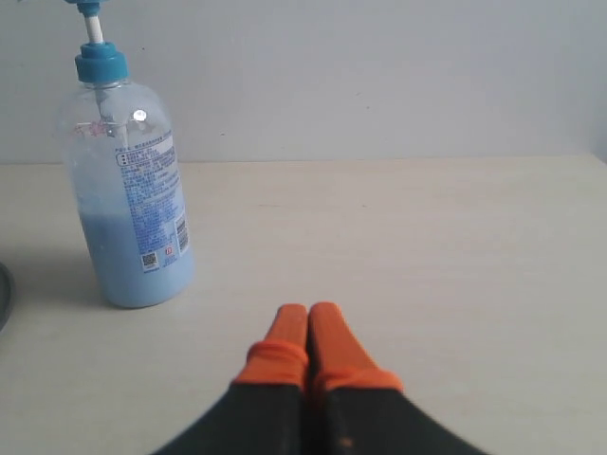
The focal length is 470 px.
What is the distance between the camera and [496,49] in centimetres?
60.7

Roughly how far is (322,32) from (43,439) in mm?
514

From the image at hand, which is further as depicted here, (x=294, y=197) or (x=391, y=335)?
(x=294, y=197)

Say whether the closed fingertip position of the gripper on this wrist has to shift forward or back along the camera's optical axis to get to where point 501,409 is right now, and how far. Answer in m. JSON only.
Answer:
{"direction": "forward", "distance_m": 0.204}

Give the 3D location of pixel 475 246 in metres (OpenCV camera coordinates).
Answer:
(0.181, 0.038, 0.493)

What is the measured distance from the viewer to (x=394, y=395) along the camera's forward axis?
7.7 cm

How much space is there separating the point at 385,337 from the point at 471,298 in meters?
0.097

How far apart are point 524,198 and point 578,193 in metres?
0.071

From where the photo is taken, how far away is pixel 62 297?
43.7 centimetres

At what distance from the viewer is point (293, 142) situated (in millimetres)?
681

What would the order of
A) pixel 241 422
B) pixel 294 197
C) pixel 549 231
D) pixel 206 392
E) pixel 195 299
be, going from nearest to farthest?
pixel 241 422
pixel 206 392
pixel 195 299
pixel 549 231
pixel 294 197

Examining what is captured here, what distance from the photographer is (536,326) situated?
1.285 feet

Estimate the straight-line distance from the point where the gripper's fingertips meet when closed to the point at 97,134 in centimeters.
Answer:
28.2

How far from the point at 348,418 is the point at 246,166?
0.627 metres

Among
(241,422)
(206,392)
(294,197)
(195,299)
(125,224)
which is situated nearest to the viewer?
(241,422)

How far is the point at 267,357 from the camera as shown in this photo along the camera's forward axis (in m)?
0.089

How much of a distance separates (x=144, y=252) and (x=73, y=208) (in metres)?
0.251

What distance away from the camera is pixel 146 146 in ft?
1.169

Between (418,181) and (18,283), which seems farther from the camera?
(418,181)

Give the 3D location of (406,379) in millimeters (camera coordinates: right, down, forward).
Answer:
(76, 124, 346)

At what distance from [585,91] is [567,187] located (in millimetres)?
139

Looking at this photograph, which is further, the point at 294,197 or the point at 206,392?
the point at 294,197

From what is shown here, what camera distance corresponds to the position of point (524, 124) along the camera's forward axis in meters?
0.661

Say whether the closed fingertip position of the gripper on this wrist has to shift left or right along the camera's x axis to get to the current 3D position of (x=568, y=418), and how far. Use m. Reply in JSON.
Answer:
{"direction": "right", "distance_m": 0.177}

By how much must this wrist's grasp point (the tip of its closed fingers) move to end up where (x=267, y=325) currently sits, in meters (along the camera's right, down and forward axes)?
(-0.032, 0.064, 0.277)

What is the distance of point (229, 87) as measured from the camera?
0.639 metres

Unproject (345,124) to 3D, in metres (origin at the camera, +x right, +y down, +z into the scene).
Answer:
(0.060, -0.122, 0.665)
